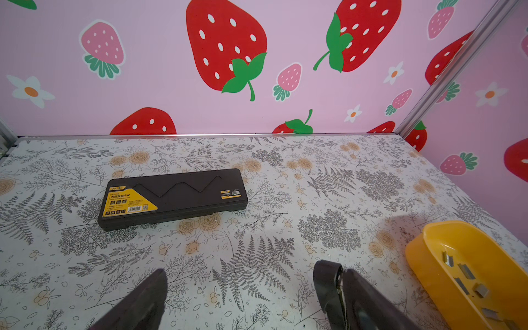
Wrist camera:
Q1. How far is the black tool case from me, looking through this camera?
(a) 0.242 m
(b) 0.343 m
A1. b

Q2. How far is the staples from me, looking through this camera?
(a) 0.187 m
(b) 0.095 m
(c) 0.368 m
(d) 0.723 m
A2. c

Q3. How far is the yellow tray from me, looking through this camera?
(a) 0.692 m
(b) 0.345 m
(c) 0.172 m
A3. b

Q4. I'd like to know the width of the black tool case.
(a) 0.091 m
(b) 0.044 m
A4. a

